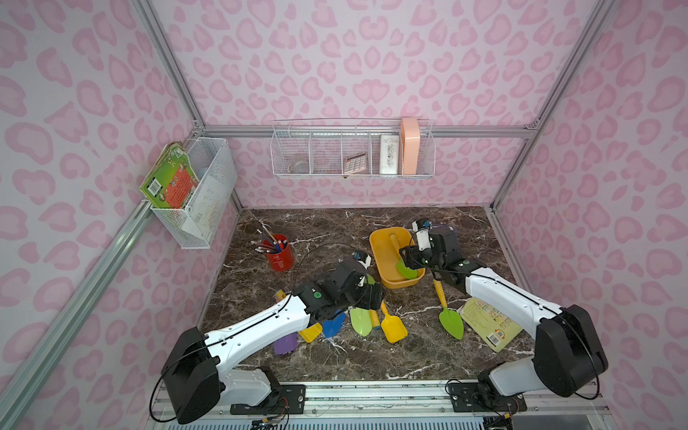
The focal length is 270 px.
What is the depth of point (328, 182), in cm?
117.1
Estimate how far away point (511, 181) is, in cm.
112.8
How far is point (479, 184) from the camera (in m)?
1.19
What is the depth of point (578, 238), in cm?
83.8
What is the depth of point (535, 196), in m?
1.02
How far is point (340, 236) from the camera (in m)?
1.13
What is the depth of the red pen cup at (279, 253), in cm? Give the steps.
True size ≈ 15.3 cm
Edge pixels: (273, 234), (285, 272)
Apparent size = sqrt((285 - 273)^2 + (272 - 234)^2) = 40 px
Distance from the camera = focal length * true size / apparent size = 270 * 15.3 / 40 = 103.3 cm
